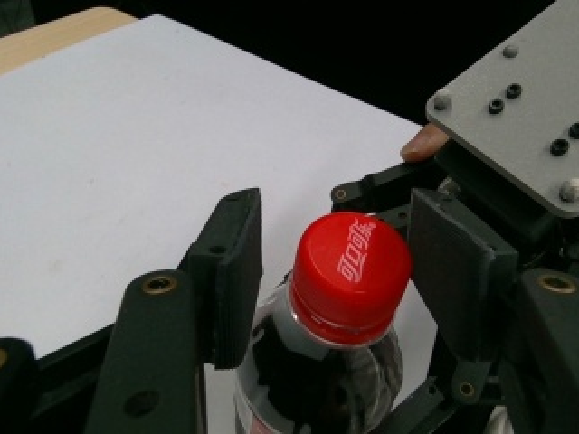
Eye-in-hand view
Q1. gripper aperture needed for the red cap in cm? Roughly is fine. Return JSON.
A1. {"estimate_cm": 3}

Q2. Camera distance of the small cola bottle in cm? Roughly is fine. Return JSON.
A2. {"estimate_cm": 12}

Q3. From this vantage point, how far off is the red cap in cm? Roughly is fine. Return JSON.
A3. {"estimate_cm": 11}

